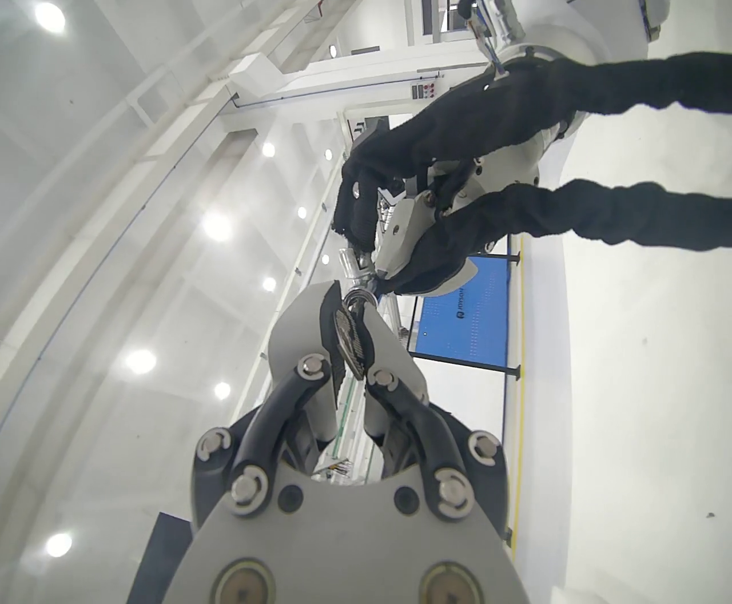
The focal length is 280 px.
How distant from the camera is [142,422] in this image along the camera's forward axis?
3237 mm

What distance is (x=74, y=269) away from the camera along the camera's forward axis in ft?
9.584

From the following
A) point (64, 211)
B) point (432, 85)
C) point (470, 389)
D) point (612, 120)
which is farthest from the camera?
point (432, 85)

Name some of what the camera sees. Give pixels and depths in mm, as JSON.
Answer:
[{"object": "key", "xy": [349, 340], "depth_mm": 116}, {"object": "silver metal lock", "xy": [357, 268], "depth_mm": 159}]

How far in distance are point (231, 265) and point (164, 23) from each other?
3397 mm

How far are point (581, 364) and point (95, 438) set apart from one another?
4.295 metres

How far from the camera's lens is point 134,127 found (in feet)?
11.580

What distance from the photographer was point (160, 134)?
3857 mm

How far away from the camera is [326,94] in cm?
471.9

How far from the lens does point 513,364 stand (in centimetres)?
280.7

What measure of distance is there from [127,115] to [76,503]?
4.762 m

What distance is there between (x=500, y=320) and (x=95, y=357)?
4.753 meters

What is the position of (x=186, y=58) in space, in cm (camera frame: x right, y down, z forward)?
(-244.3, -372.0, 379.1)

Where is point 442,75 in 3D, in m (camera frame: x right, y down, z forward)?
(1.518, -3.772, 4.273)

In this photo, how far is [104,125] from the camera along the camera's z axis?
3199 mm

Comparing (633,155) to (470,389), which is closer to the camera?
(633,155)

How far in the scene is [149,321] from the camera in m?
3.400

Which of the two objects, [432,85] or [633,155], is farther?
[432,85]
